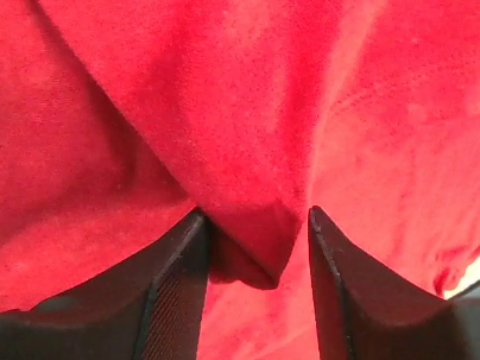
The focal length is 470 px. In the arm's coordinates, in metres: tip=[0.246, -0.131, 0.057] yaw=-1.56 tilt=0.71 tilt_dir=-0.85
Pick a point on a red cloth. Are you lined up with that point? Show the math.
Red cloth: pixel (134, 43)
Spot straight below the gripper: (244, 203)
Offset right in the picture ≈ -0.021 m
Offset up in the picture ≈ 0.050 m
Picture right, in the arm's axes = (cos(yaw), sin(yaw)) = (cos(-1.56), sin(-1.56)) = (0.011, -1.000)
Picture up, in the arm's axes = (-sin(yaw), cos(yaw)) = (1.000, 0.011)
Move = offset right × picture right + offset up × picture up = -0.021 × (0.011, -1.000) + 0.050 × (1.000, 0.011) = (0.050, 0.022) m
New position = tip + move = (0.246, -0.131) + (0.050, 0.022) = (0.296, -0.109) m
Length of the move = √(0.050² + 0.022²) = 0.055 m
Lined up (within 0.02 m)? 0.055 ≥ 0.02, so no
